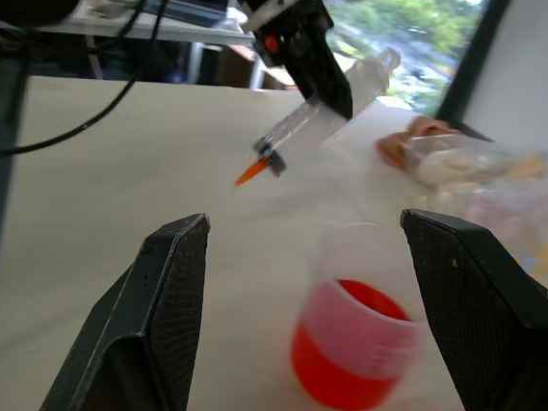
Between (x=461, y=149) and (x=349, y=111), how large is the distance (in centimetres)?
33.1

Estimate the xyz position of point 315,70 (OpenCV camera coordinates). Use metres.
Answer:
(0.030, -0.098, 0.280)

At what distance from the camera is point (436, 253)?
3.32 inches

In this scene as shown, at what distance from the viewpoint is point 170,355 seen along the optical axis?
6.6cm

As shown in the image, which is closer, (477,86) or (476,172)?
(476,172)

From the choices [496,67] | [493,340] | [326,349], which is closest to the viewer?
[493,340]

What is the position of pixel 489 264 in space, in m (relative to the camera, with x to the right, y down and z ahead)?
(0.039, 0.011, 0.069)

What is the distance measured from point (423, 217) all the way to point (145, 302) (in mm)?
67

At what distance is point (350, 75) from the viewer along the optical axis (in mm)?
295

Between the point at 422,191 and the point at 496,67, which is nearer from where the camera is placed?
the point at 422,191

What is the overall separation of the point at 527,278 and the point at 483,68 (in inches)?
37.07

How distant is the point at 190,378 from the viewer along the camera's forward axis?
7.7 centimetres

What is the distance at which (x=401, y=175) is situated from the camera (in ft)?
2.08

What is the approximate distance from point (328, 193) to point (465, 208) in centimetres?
17.1

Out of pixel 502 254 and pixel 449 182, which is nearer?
pixel 502 254

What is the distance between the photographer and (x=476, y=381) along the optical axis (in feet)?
0.23

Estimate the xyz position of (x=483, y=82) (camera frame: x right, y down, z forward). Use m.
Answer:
(0.462, -0.272, 0.845)

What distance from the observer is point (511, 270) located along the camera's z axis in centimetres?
6.7

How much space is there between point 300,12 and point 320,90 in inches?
2.17

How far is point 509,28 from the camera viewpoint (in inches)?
32.07

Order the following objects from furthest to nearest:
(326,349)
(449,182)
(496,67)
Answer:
(496,67) → (449,182) → (326,349)

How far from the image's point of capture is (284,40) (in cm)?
27.6
